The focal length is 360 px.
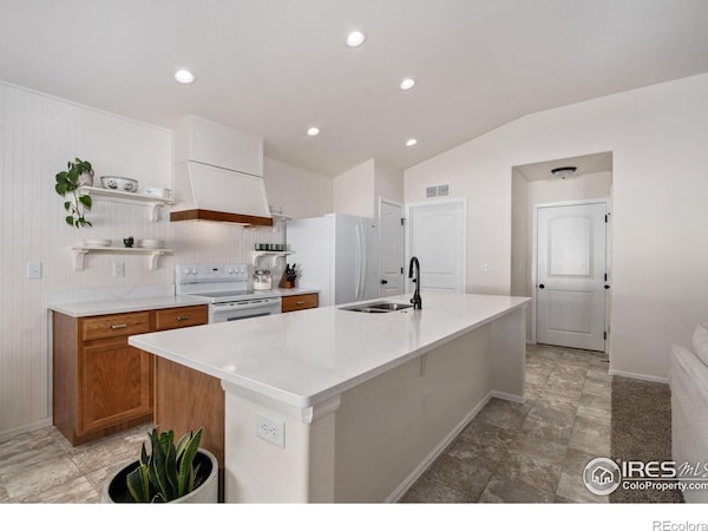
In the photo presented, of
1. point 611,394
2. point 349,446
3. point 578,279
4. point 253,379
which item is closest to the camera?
point 253,379

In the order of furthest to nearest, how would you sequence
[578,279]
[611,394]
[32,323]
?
[578,279], [611,394], [32,323]

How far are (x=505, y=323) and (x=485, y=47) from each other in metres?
2.18

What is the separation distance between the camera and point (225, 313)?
299 cm

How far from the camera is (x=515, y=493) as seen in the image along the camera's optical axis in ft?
5.60

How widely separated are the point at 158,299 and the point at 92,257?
0.55 metres

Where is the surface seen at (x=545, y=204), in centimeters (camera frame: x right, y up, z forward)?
(252, 80, 482)

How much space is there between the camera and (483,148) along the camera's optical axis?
4.45 meters

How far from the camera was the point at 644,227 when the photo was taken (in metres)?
3.45

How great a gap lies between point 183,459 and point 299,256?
3.29m

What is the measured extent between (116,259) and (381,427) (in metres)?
2.47

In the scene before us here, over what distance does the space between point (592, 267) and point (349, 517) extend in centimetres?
467

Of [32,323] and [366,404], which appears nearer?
[366,404]

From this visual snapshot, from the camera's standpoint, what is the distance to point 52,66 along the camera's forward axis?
86.8 inches

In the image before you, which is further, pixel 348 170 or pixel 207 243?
pixel 348 170

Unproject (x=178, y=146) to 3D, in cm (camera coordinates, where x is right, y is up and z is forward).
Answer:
(-150, 102, 311)

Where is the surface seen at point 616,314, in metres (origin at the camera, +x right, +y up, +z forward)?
(2.59, -0.48, 3.62)

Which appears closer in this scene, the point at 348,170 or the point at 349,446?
the point at 349,446

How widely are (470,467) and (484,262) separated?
2.96 m

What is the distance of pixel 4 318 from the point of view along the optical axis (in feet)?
7.56

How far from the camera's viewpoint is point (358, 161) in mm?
4532

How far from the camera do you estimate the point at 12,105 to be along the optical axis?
2.32 metres

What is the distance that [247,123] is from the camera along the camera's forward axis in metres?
3.27
